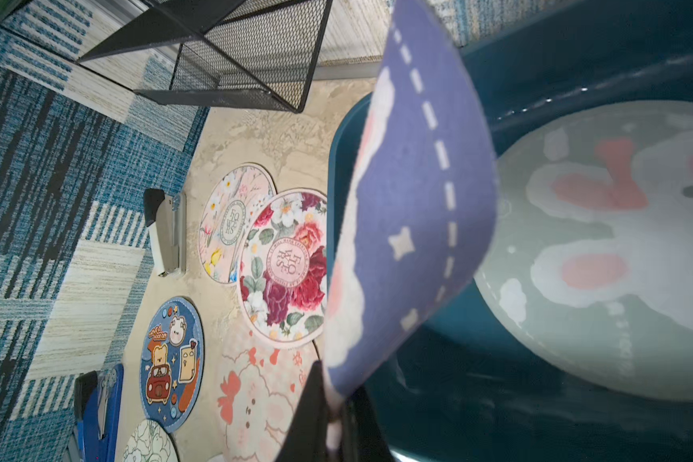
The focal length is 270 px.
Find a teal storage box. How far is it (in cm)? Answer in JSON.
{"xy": [577, 50], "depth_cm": 18.3}
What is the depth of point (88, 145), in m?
0.474
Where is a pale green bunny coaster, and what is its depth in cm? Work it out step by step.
Location: (618, 258)
Endpoints: (598, 107), (598, 383)
Size in pixels = 383 - 107 = 276 px
True size ≈ 17.7 cm
Distance from the camera = focal length * true size / size in pixels = 270 * 17.7 / 276 = 17.3 cm
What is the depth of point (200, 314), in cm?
41.6
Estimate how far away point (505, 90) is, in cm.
21.5
